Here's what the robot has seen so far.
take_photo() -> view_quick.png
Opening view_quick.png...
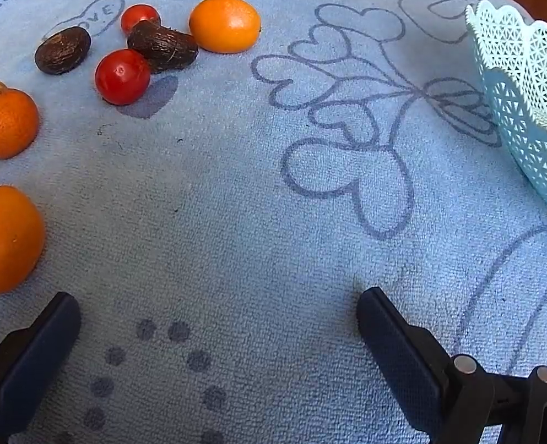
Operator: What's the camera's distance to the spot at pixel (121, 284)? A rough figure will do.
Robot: 11 cm
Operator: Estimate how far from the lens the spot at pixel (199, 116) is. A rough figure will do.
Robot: 15 cm
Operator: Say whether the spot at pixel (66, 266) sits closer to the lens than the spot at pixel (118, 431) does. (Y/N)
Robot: N
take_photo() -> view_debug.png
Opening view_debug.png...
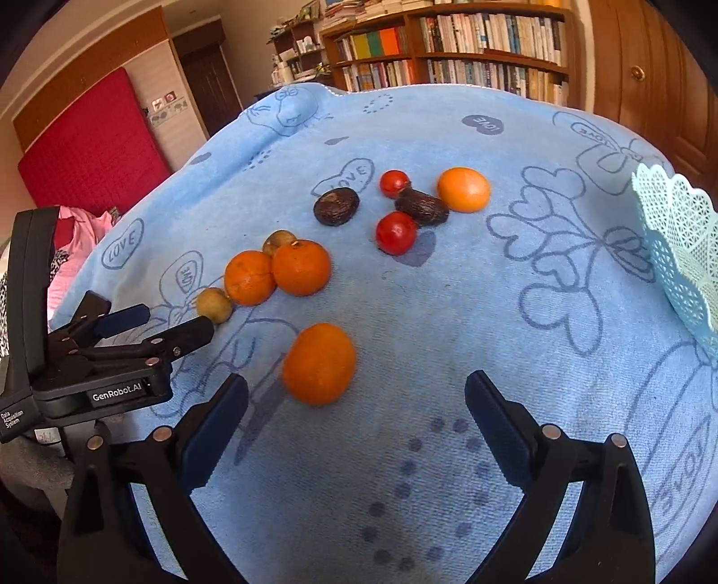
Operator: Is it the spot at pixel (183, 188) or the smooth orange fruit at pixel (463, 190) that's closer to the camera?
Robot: The smooth orange fruit at pixel (463, 190)
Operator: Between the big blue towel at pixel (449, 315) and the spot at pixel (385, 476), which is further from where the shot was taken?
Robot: The big blue towel at pixel (449, 315)
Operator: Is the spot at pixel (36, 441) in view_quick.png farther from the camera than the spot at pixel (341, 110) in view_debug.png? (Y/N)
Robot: N
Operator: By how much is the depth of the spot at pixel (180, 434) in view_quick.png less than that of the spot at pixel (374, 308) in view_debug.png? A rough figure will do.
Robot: 8 cm
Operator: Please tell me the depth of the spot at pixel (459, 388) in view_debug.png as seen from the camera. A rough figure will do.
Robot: 12 cm
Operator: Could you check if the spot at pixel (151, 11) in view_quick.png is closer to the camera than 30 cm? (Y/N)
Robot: Y
